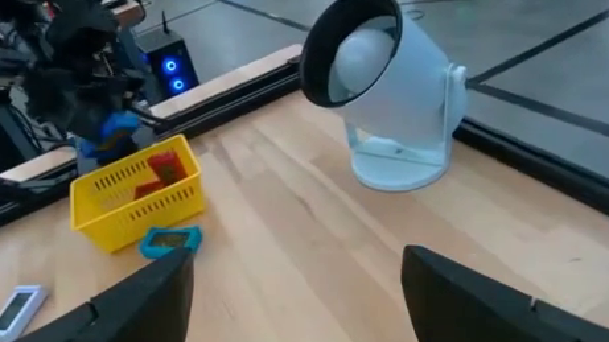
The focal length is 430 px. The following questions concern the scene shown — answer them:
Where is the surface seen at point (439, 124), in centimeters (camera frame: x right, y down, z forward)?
(12.9, -4.4, 43.3)

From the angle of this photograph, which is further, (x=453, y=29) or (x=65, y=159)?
(x=453, y=29)

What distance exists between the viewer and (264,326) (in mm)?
355

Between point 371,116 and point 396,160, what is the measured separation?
10.4 centimetres

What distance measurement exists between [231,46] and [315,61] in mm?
3282

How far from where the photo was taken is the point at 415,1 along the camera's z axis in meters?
3.435

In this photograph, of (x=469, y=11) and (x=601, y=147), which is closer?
(x=601, y=147)

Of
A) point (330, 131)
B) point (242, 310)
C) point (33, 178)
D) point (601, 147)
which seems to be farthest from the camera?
point (601, 147)

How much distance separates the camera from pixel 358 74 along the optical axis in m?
0.401

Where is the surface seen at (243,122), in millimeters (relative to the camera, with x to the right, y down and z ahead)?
(-95, -75, 663)

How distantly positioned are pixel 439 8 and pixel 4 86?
128.82 inches

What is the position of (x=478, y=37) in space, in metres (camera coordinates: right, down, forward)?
(1.024, -0.787, 2.696)

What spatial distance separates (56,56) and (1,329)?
27.8 cm

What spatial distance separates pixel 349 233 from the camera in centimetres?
42.5

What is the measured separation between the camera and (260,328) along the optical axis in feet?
1.163

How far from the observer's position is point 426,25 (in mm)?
3016

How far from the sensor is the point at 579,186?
397mm

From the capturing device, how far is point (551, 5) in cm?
280.8

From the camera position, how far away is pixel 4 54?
0.375m

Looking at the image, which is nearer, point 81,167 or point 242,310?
point 242,310

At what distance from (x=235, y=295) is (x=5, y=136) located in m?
1.888

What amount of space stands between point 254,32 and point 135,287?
3840mm

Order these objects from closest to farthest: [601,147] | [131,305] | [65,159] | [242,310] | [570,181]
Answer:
[131,305]
[242,310]
[570,181]
[65,159]
[601,147]
